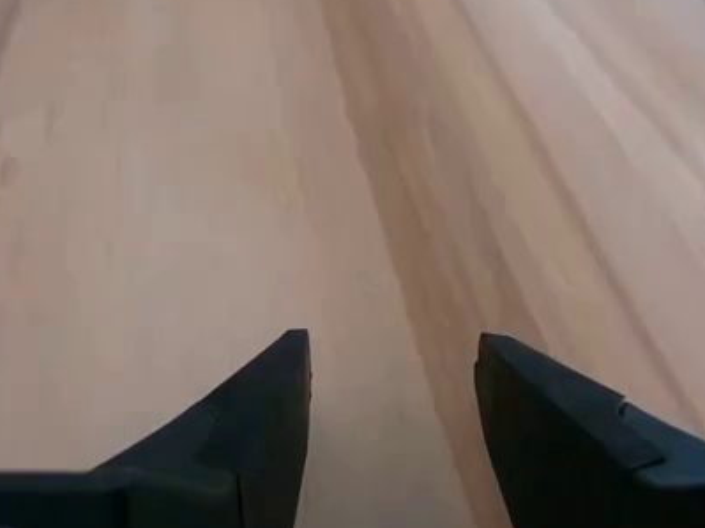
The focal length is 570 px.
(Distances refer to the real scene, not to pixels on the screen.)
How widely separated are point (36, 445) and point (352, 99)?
0.419 ft

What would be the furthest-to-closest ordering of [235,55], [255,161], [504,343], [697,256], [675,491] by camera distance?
[235,55] > [255,161] > [697,256] > [504,343] > [675,491]

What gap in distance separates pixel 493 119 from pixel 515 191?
30 millimetres

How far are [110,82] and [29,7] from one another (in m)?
0.063

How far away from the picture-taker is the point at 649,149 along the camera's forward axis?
0.549 feet

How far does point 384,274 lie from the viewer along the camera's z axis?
0.143m

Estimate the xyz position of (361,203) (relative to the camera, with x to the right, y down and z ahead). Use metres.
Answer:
(0.002, -0.016, 0.156)

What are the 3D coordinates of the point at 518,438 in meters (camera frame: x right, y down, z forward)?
(0.025, 0.026, 0.088)

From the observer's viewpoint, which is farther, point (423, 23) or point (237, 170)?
point (423, 23)

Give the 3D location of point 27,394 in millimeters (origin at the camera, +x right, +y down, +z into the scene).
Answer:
(-71, 29, 125)

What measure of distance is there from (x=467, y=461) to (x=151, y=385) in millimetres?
69

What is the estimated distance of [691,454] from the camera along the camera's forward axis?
0.208ft

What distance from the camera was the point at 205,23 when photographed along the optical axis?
207mm

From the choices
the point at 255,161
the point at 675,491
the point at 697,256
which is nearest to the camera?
the point at 675,491

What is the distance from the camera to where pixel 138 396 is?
0.409 ft

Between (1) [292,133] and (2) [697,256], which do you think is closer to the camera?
(2) [697,256]

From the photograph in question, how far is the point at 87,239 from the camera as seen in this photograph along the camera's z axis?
150 mm

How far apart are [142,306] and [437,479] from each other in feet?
0.257

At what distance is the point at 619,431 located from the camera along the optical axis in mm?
68

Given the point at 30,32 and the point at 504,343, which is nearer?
the point at 504,343

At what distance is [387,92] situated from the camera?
0.601 ft

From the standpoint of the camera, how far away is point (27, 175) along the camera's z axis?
16.3cm
